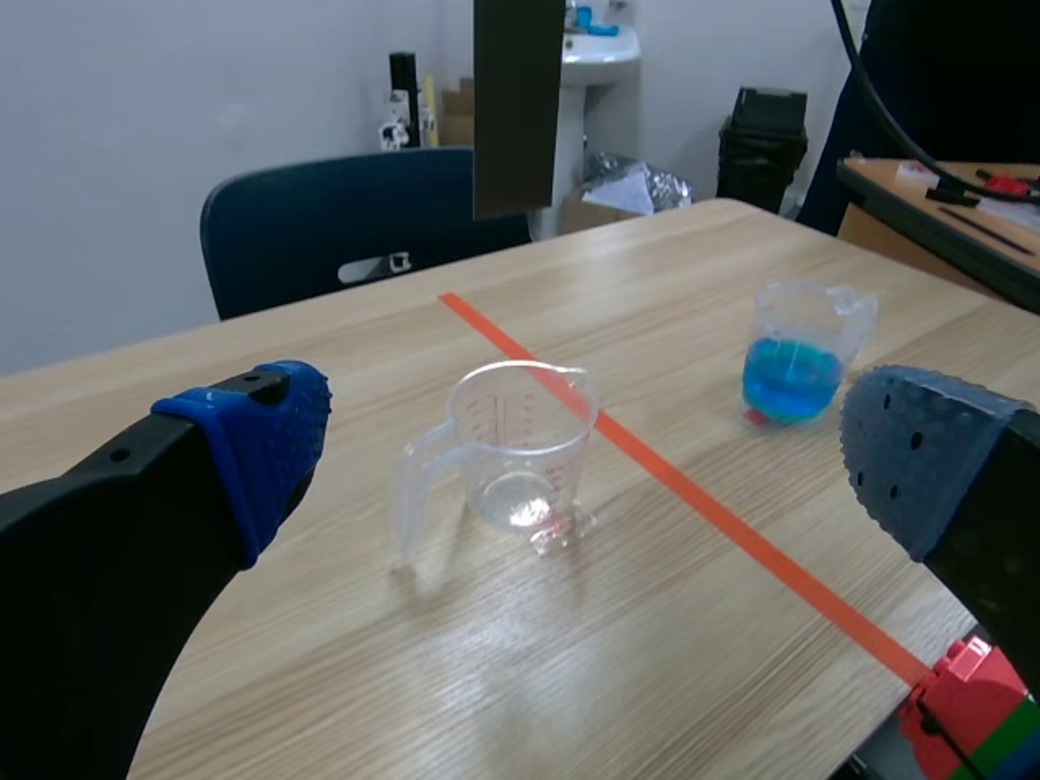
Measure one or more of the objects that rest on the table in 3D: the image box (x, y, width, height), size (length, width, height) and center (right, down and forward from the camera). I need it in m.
1. clear plastic measuring cup: [396, 361, 202, 200], [0.129, 0.090, 0.084], [-0.016, 0.045, 0.419] m

